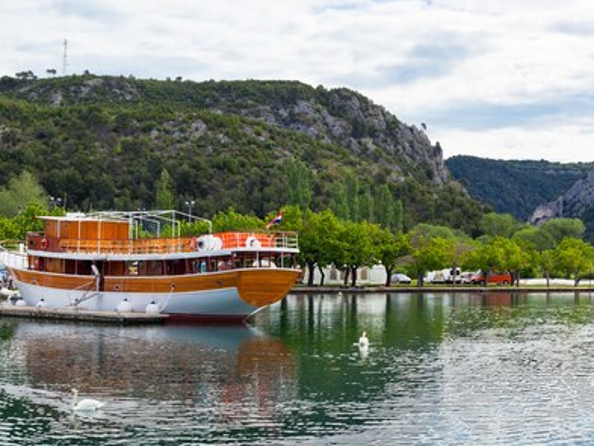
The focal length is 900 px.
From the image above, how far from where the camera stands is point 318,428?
33.9 metres

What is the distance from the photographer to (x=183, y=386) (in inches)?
1689

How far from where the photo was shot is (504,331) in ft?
241

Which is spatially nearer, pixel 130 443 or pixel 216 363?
pixel 130 443

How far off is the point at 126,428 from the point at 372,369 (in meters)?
20.0

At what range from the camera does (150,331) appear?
223ft

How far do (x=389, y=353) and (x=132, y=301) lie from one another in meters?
29.5

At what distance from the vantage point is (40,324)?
73.5m

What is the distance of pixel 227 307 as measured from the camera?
249 ft

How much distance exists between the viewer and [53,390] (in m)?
41.1

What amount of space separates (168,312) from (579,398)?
1679 inches

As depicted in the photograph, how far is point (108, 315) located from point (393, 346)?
25.4 metres

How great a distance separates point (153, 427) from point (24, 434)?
4.65m

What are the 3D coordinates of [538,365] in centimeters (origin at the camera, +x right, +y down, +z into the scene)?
(1435, 845, 5343)

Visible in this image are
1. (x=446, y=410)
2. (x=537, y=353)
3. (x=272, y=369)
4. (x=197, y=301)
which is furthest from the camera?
(x=197, y=301)

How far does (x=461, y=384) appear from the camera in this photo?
45189 mm

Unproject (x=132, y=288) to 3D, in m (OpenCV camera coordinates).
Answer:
(-14.51, 5.73, 78.82)

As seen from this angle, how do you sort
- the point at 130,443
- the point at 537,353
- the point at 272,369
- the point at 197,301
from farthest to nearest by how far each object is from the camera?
the point at 197,301 → the point at 537,353 → the point at 272,369 → the point at 130,443

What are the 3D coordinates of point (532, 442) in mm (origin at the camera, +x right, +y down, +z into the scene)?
(8546, 7949, 32502)

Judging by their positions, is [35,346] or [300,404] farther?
[35,346]

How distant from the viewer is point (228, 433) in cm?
3283

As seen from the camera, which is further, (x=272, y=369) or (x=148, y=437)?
(x=272, y=369)

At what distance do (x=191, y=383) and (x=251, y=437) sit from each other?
12.2m
